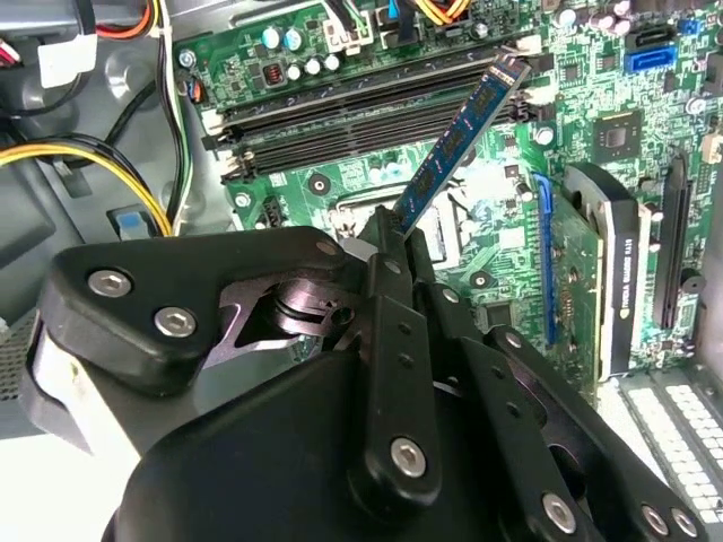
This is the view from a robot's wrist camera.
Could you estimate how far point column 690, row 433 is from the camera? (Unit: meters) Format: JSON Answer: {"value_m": 0.243}
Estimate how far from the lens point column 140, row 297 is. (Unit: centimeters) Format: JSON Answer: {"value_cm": 7.3}
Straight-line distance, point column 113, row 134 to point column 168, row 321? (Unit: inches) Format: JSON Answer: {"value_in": 8.2}
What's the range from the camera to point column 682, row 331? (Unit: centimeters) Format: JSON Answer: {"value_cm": 26.5}
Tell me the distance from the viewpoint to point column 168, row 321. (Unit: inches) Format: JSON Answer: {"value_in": 2.8}
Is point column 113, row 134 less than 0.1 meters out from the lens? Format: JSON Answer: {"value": false}
